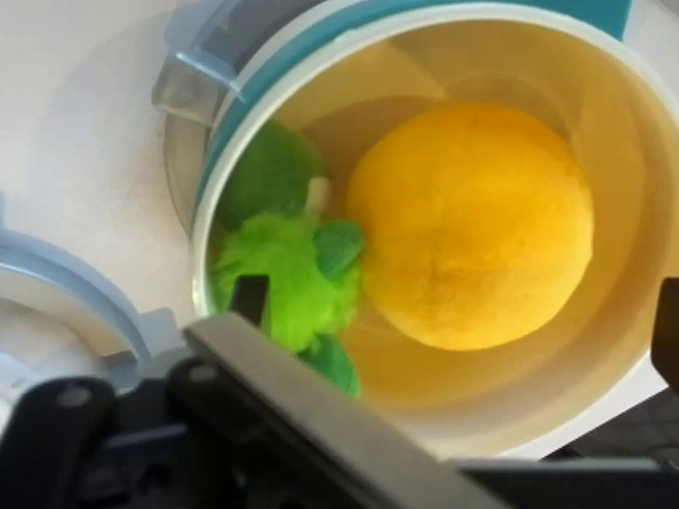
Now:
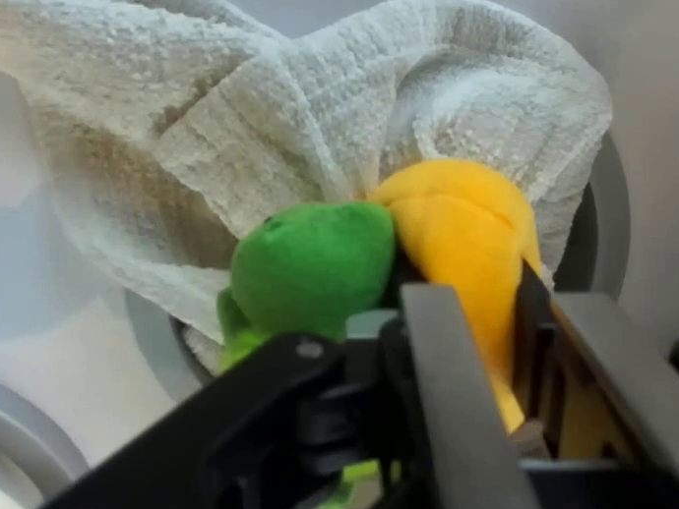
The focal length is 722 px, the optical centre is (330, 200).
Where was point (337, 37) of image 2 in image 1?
out of view
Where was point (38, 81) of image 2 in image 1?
out of view
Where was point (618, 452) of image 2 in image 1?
on the gripper
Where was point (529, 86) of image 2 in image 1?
out of view
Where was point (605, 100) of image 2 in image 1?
out of view
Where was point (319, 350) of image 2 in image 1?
on the gripper
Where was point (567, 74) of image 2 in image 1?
out of view
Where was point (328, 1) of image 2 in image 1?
out of view
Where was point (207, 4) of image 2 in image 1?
out of view
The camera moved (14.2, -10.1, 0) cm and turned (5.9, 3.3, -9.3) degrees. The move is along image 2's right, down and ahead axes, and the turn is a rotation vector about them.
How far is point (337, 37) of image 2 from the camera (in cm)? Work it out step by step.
In image 1: out of view, so can't triangulate
Depth by eye ≈ 18.2 cm
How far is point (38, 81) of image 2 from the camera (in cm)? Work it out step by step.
In image 1: out of view, so can't triangulate
Depth by eye ≈ 18.7 cm
